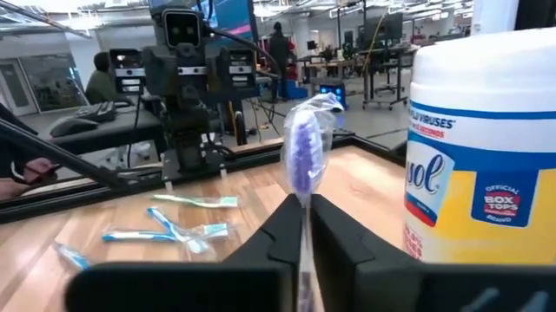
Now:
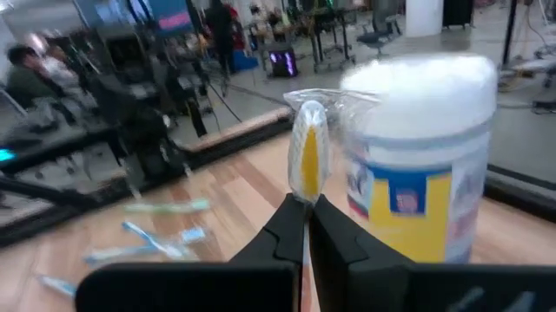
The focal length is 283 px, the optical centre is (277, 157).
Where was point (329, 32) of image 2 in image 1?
[383, 73]
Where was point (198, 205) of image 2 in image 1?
[226, 203]
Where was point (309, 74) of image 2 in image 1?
[357, 110]
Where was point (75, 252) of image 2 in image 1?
[97, 229]
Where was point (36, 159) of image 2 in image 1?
[87, 144]
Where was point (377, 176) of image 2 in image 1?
[459, 167]
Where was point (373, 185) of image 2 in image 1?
[450, 178]
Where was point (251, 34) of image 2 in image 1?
[305, 66]
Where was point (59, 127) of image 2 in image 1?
[114, 120]
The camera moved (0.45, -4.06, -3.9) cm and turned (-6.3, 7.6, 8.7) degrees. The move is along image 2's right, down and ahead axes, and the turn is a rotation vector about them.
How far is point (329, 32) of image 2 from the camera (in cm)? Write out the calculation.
In image 1: (383, 73)
Lens distortion: small
Corrected for the turn = (383, 73) rotated by (6.3, -7.6, -8.7) degrees = (329, 29)
Parallax in y = 29 - 32 = -3 px, too small to triangulate
Estimated depth ≈ 535.9 cm
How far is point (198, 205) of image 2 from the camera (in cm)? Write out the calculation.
In image 1: (226, 203)
Lens distortion: small
Corrected for the turn = (226, 203) rotated by (6.3, -7.6, -8.7) degrees = (193, 183)
Parallax in y = 183 - 205 = -22 px
Pixels from centre = 183 - 157 = 26 px
Depth = (focal length · move down - pixels from centre · move ahead) / parallax = (283 · (-4.06) - 26 · (-3.9)) / (-22) = (-1148.98 - (-101.4)) / (-22) = -1047.58 / (-22) = 47.6 cm
